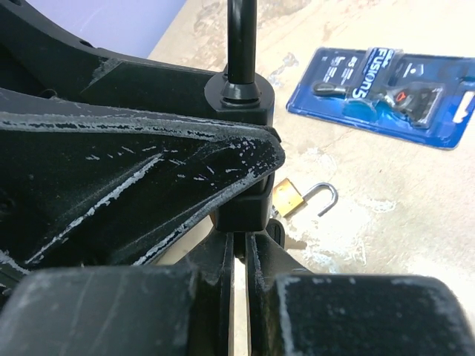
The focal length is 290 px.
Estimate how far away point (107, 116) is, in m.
0.073
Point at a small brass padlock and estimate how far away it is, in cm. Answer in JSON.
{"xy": [287, 199], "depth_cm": 33.5}
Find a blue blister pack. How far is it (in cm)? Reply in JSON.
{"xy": [416, 98], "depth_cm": 29.4}
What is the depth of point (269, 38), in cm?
45.8
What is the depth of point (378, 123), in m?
0.318
